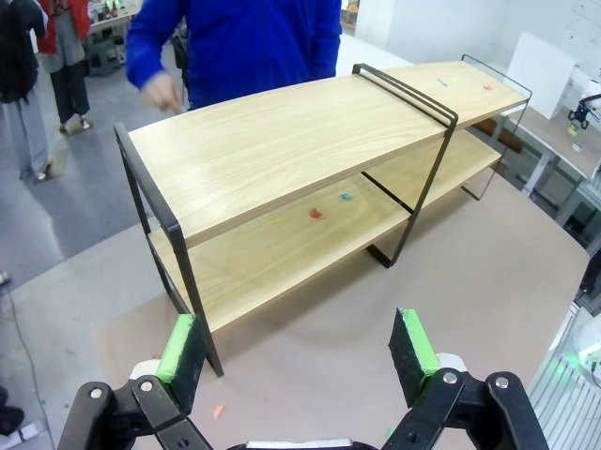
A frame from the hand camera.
Out of the shelves at (283, 151) and the surface at (565, 120), the one further from the camera is the surface at (565, 120).
The scene depth at the surface at (124, 200) is 184 centimetres.
Relative to the camera, the table at (310, 376) sits at a depth of 54 centimetres.
From the lens, the surface at (485, 199) is about 89 centimetres away.
The camera's distance to the surface at (224, 127) comes out to 39 centimetres.
The photo places the surface at (33, 204) at a depth of 174 centimetres.
The range from the camera to the surface at (241, 227) is 54 centimetres.
From the viewpoint of this photo, the surface at (570, 67) is 137 centimetres away.
